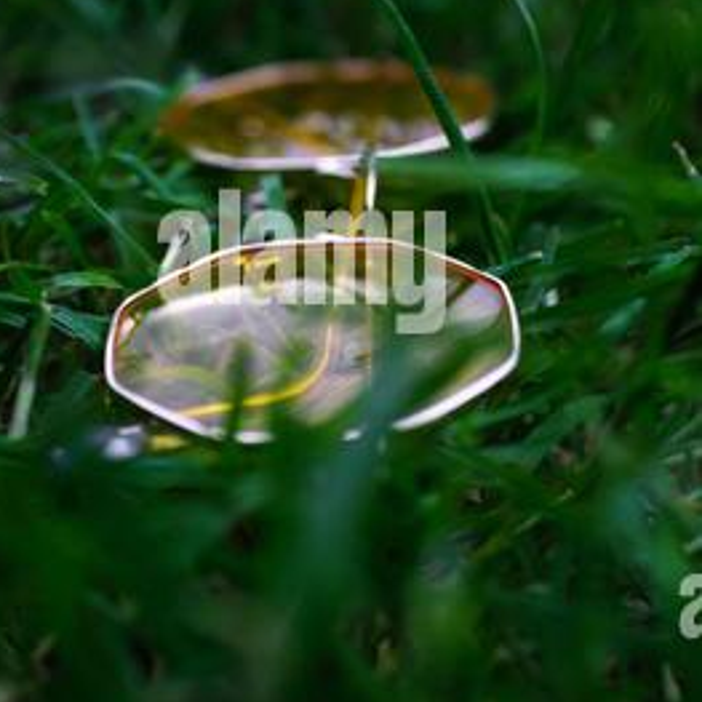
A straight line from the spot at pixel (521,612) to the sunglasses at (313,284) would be 68mm long.
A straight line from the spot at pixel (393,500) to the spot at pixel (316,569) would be 32mm long.
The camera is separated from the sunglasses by 373mm.
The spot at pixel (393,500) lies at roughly 325mm from the camera.
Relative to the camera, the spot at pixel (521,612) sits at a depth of 325mm.
